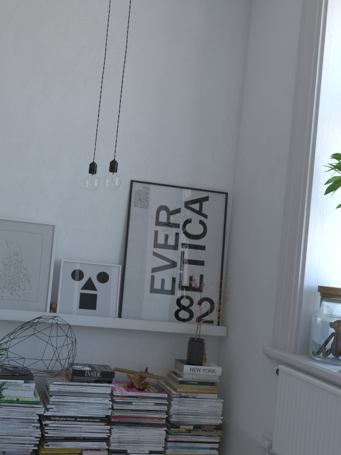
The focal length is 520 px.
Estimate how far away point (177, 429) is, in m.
2.978
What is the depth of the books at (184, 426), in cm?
302.3
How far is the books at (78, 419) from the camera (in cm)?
287.6
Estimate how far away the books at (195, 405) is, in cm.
306.3
